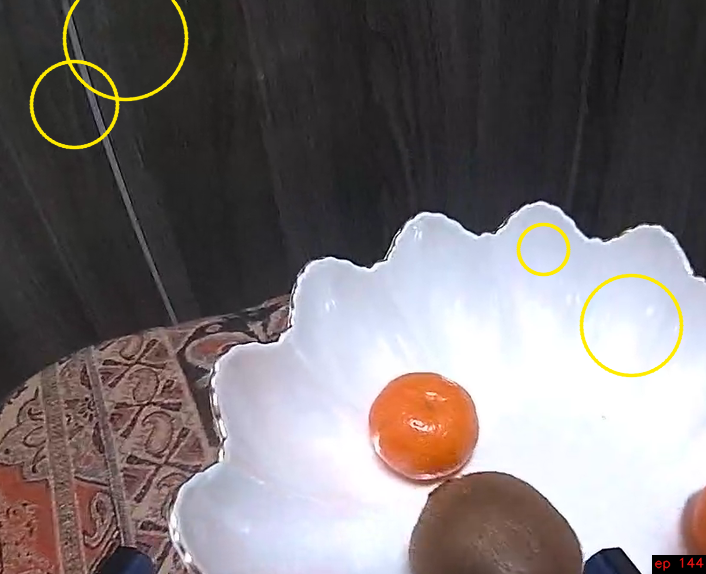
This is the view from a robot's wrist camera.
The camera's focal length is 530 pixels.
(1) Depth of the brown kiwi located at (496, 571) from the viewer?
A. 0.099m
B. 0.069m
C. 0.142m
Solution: C
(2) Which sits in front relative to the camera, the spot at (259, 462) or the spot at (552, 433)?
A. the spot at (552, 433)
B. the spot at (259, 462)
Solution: B
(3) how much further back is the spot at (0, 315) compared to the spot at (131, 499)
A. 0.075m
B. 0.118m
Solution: B
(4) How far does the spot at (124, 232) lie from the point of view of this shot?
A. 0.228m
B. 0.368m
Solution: B
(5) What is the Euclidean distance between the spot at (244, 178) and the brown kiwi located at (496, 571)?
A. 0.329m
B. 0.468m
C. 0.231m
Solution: A
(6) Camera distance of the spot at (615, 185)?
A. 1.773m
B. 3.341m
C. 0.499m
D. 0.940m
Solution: C
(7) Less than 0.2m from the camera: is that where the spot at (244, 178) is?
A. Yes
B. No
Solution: B
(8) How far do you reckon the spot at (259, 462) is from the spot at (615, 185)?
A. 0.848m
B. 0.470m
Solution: B
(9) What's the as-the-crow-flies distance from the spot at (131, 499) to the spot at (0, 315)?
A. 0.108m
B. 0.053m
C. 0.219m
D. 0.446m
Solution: C
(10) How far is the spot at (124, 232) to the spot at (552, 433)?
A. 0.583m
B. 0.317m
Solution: B
